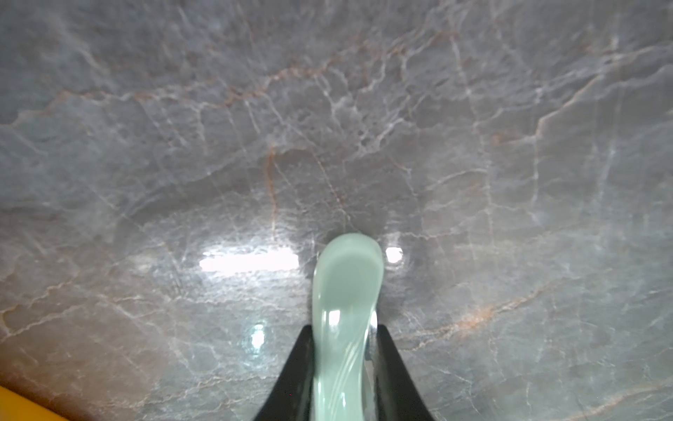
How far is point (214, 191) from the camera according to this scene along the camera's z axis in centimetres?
7.2

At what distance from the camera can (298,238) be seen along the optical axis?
0.261 feet

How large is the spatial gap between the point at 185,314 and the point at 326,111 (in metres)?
0.092

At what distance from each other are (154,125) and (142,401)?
0.136m

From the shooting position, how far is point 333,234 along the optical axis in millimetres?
79

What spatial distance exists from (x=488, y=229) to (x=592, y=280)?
0.174 feet

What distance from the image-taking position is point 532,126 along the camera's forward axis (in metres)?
0.066

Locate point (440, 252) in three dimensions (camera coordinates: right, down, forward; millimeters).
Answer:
(35, 16, 83)

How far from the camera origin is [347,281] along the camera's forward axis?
8.1 centimetres

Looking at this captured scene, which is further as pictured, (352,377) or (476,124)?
(352,377)

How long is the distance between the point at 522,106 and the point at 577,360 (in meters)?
0.125

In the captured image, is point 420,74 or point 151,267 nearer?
point 420,74

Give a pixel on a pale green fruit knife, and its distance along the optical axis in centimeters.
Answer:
(345, 291), 8.2 centimeters

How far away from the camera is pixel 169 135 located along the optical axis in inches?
2.54

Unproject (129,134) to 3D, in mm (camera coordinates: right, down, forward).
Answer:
(-58, -18, 64)

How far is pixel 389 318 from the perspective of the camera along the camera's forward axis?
97 millimetres

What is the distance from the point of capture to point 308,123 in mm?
64
